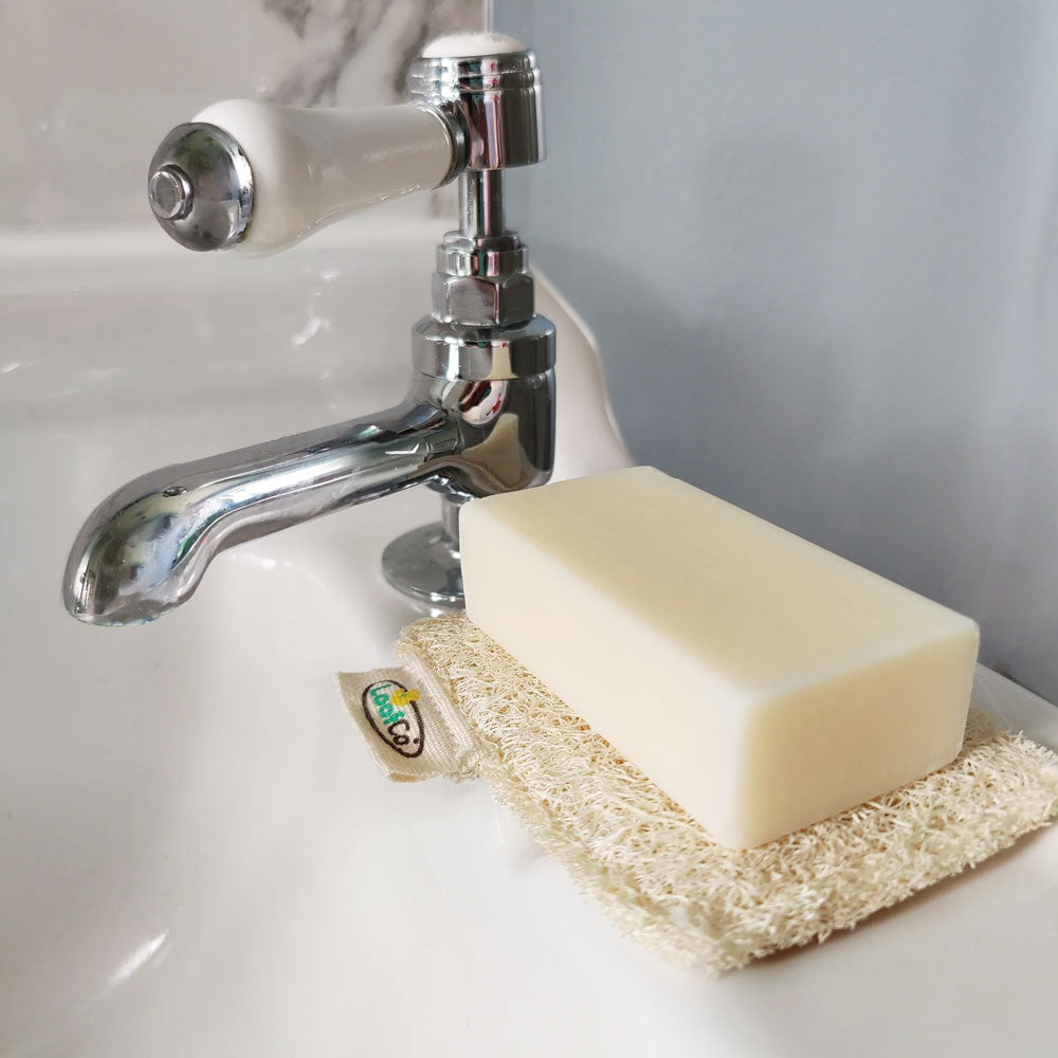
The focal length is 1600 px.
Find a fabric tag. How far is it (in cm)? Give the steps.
Location: (409, 723)
Opposite edges: (340, 672), (472, 776)
Size in the image = sqrt((472 - 340)^2 + (776 - 672)^2) = 168 px
True size ≈ 3.7 cm
Distance = focal length * true size / size in the image = 1600 * 3.7 / 168 = 35.2 cm
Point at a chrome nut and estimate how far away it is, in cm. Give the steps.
Location: (484, 299)
Opposite edges: (434, 299), (533, 299)
Size in the image = 533 - 434 = 99 px
True size ≈ 2.4 cm
Distance = focal length * true size / size in the image = 1600 * 2.4 / 99 = 38.8 cm
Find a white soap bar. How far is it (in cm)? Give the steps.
Location: (718, 649)
Opposite edges: (460, 530), (955, 754)
Size in the image = sqrt((955 - 460)^2 + (754 - 530)^2) = 543 px
True size ≈ 10.7 cm
Distance = focal length * true size / size in the image = 1600 * 10.7 / 543 = 31.5 cm
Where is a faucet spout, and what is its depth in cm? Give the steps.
Location: (241, 505)
Opposite edges: (64, 584), (451, 416)
Size in the image = sqrt((451 - 64)^2 + (584 - 416)^2) = 422 px
True size ≈ 9.3 cm
Distance = focal length * true size / size in the image = 1600 * 9.3 / 422 = 35.3 cm
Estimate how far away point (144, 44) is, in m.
0.47
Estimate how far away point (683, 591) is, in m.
0.32
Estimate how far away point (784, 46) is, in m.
0.49
